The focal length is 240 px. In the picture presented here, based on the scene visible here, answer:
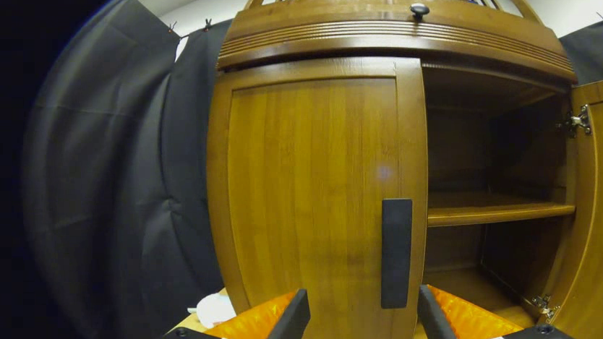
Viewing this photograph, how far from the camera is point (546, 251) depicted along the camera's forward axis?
0.687 feet

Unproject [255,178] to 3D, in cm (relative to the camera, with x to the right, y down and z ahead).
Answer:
(-5.5, 1.2, 27.2)

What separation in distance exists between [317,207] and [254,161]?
0.313 feet

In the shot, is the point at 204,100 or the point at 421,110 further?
the point at 204,100

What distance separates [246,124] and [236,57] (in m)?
0.116

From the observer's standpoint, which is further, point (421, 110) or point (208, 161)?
point (208, 161)

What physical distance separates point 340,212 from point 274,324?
0.532 ft

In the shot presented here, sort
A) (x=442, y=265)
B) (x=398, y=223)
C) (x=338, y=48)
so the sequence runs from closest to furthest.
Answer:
(x=398, y=223)
(x=338, y=48)
(x=442, y=265)

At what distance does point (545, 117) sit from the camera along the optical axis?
0.229 meters

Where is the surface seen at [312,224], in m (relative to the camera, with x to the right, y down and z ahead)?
(0.011, 0.069, 0.250)

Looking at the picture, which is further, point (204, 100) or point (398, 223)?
point (204, 100)

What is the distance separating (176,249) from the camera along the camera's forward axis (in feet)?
2.690

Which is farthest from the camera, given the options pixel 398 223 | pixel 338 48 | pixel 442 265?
pixel 442 265

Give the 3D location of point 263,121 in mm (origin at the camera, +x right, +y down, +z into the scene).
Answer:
(-47, -64, 271)

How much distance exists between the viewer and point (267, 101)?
0.271m

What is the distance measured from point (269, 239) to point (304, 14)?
0.340 m

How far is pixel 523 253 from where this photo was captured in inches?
11.22

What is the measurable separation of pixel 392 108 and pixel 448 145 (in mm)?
414

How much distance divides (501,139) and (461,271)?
1.447 ft

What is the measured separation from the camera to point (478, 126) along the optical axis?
488mm

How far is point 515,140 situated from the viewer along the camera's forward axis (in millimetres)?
350

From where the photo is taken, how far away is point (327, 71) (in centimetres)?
24.8

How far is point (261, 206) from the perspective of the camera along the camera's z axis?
26.9 centimetres
